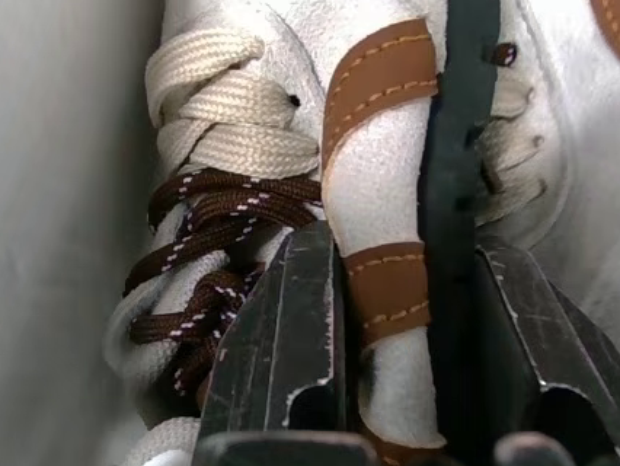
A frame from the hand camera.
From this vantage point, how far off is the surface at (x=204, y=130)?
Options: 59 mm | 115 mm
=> 115 mm
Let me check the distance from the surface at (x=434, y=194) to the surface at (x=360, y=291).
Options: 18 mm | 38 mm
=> 18 mm
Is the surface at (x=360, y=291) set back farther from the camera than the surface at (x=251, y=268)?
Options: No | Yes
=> No
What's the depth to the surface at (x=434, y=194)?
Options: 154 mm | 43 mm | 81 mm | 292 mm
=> 81 mm
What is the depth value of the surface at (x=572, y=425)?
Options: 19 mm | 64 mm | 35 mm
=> 64 mm
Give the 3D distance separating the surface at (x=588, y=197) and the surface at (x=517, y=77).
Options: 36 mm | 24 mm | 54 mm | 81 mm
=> 24 mm
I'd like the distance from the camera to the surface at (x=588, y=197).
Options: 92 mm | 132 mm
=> 92 mm
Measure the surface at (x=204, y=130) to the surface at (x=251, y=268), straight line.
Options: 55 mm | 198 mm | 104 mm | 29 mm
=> 29 mm
